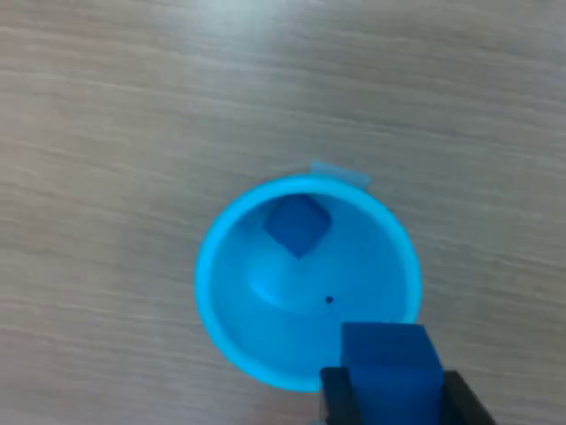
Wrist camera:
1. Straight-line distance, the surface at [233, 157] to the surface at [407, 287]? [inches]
4.8
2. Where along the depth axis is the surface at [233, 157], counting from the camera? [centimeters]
30.1
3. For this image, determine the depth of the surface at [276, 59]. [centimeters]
28.7
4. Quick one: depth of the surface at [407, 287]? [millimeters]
236
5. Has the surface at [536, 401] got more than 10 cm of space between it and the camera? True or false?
True
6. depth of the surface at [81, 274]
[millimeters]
323
